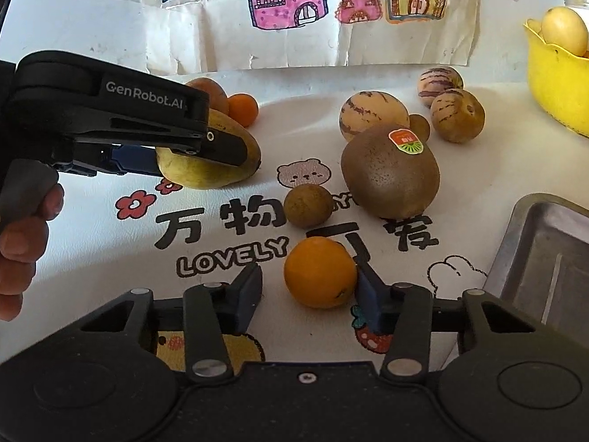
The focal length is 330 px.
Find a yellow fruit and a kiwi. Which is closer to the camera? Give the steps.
Yellow fruit: pixel (320, 269), depth ≈ 14.1 cm
Kiwi: pixel (391, 183), depth ≈ 17.7 cm
Depths: 14.1 < 17.7
Closer to the camera: yellow fruit
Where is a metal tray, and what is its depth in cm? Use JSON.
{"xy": [566, 265], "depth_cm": 16.2}
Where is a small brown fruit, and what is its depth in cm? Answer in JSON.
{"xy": [458, 113], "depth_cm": 24.9}
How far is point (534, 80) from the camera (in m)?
0.317
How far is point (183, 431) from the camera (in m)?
0.039
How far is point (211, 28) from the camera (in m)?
0.266
